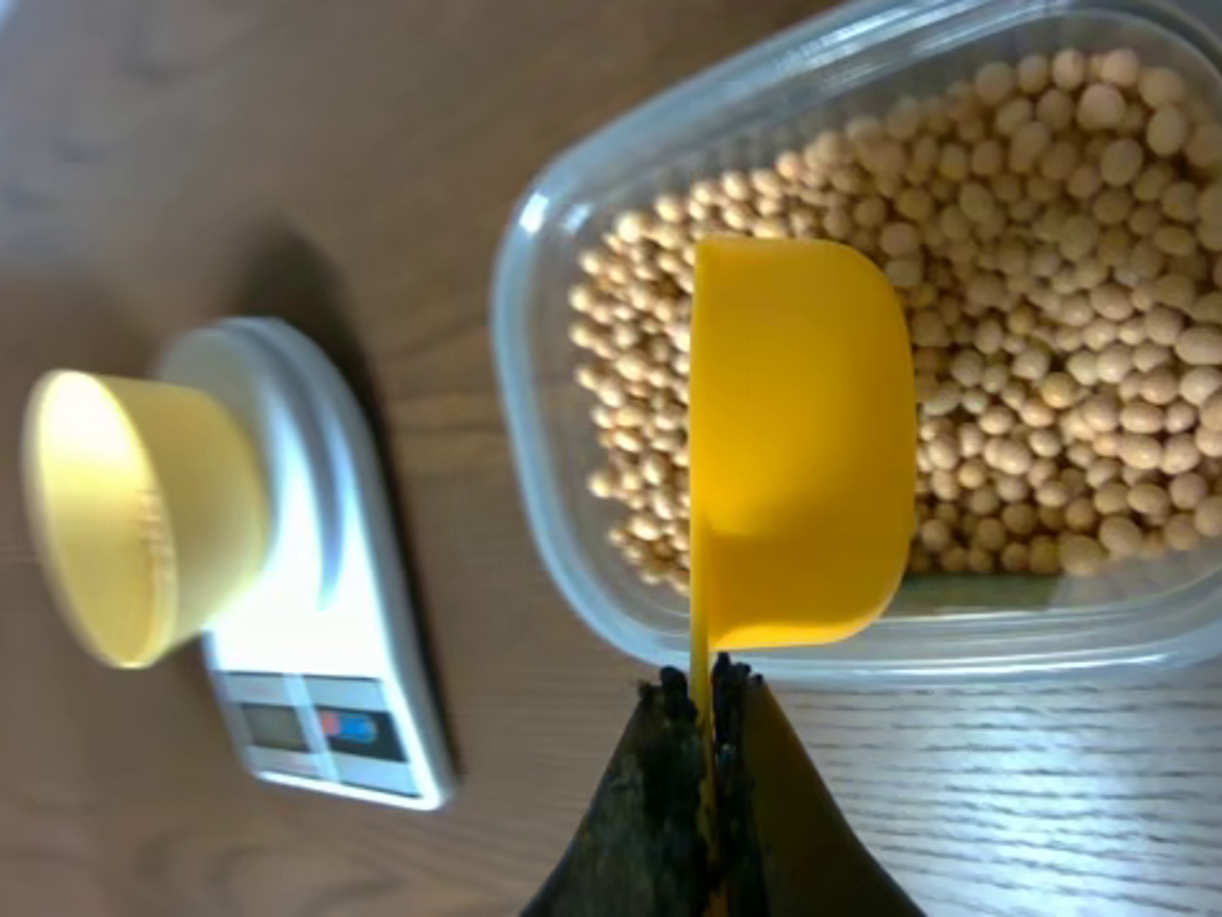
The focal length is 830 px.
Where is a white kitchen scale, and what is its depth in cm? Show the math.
Position in the image: (314, 661)
Opposite edges: (233, 318), (349, 796)
Apparent span = √((349 - 233)² + (796 - 318)²) = 492 px
Actual span ≈ 21.8 cm
Distance from the camera = focal length × actual span / apparent span = 830 × 21.8 / 492 = 36.8 cm
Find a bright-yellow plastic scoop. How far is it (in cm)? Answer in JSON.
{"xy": [800, 340], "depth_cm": 10.9}
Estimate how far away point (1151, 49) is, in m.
0.128
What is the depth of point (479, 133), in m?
0.292
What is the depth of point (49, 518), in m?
0.357
